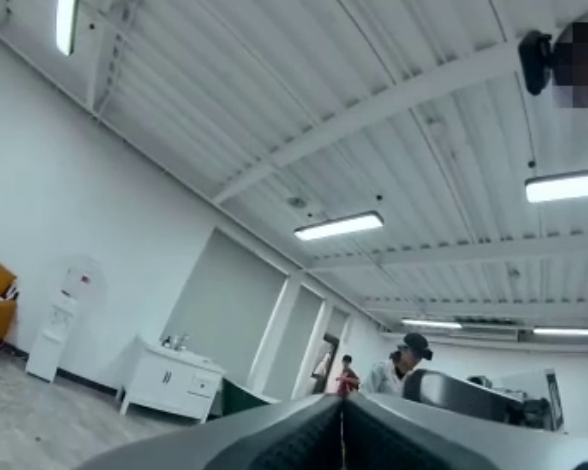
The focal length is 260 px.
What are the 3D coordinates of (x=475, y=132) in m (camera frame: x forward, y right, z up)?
(1.529, 1.256, 0.778)

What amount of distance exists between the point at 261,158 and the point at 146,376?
2570 mm

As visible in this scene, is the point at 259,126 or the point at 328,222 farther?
the point at 328,222

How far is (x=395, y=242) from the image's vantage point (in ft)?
10.143

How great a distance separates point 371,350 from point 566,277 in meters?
3.771

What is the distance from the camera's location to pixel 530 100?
45.06 inches

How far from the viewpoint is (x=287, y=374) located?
4.159 metres

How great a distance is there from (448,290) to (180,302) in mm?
3957

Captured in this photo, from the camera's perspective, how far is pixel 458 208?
7.006 ft

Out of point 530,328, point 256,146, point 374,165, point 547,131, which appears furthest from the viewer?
point 530,328

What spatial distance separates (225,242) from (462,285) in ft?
11.810

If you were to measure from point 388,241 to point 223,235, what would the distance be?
2335 millimetres

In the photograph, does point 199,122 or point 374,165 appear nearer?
point 374,165

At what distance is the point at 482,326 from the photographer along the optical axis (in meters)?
3.537

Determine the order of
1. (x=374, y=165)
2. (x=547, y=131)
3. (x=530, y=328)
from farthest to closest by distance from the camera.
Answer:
(x=530, y=328), (x=374, y=165), (x=547, y=131)

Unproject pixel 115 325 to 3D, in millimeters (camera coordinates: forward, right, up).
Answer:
(2670, -2106, -969)

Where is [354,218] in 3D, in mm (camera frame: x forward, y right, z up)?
(2406, 563, 163)

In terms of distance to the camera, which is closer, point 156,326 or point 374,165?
point 374,165

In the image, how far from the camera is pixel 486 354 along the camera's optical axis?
3514 mm

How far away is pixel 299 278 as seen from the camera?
4.544m

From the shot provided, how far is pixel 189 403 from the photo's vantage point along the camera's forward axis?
2.532 meters

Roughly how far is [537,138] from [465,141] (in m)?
0.527

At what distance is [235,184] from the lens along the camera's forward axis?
3033 mm
